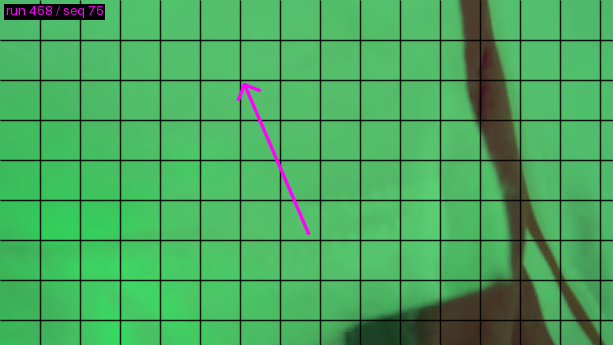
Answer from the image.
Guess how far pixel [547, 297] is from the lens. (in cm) It's roughly 11.8cm from the lens.
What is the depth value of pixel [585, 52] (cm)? 14.9cm from the camera.
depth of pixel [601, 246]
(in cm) Close to 12.8cm.
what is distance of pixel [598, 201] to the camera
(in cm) Looks like 13.2cm.
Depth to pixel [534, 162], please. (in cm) Somewhere near 13.2cm.
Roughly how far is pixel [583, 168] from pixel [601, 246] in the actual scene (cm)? The distance is about 2.6cm.
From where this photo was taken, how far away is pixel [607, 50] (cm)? Approximately 15.2cm.
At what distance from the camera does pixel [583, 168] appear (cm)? Pixel [583, 168] sits about 13.5cm away.
